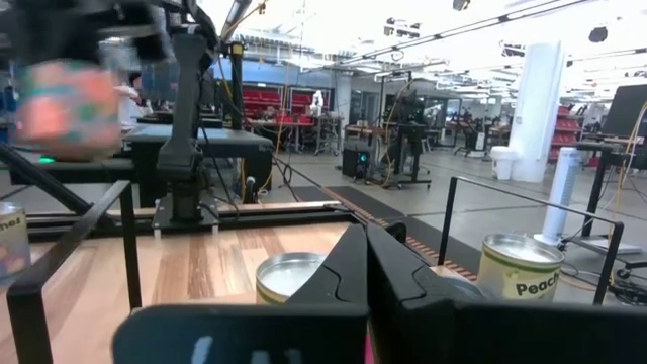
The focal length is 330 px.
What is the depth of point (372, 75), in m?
5.115
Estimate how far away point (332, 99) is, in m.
5.163
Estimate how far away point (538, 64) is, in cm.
414.1
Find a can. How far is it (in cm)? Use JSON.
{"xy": [522, 261], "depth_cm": 28.7}
